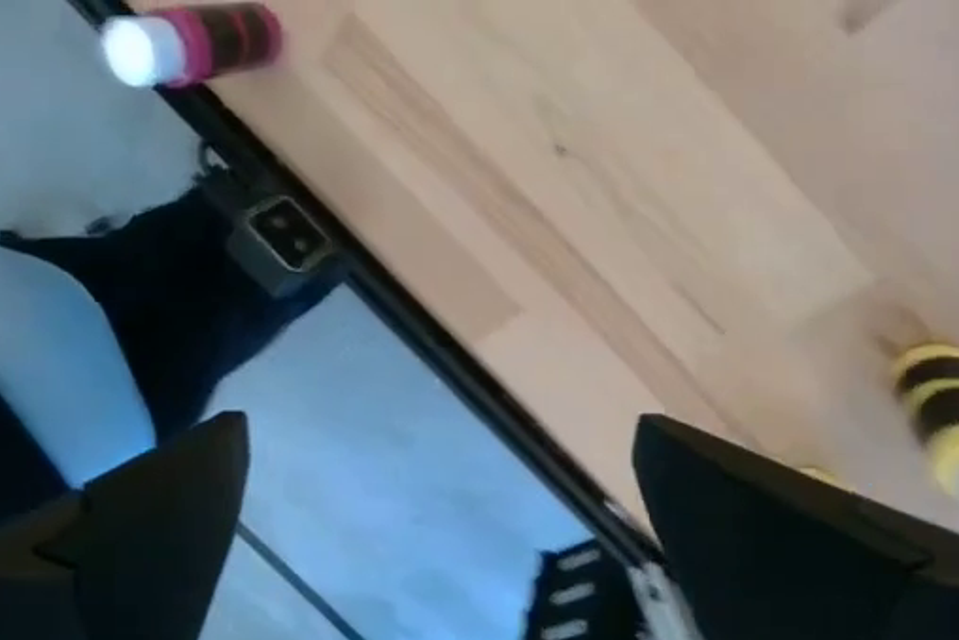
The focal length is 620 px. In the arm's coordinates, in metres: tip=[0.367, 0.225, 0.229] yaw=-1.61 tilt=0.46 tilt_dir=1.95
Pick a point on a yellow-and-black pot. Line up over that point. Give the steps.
Yellow-and-black pot: at (942, 395)
Where the gripper would land: (617, 142)
Error right in the image ~ 0.150 m
Error up in the image ~ -0.079 m
Image right, in the arm's axes = (cos(yaw), sin(yaw)) = (cos(-1.61), sin(-1.61)) = (-0.039, -0.999)
Image up, in the arm's axes = (-sin(yaw), cos(yaw)) = (0.999, -0.039)
Move = error right * image right + error up * image up = 0.150 * (-0.039, -0.999) + (-0.079) * (0.999, -0.039) = (-0.085, -0.147) m
Target = tip + move = (0.367, 0.225) + (-0.085, -0.147) = (0.282, 0.078) m
Length of the move = sqrt((-0.085)**2 + (-0.147)**2) = 0.170 m
Lined up before moving (within 0.02 m)? 0.170 >= 0.02, so no
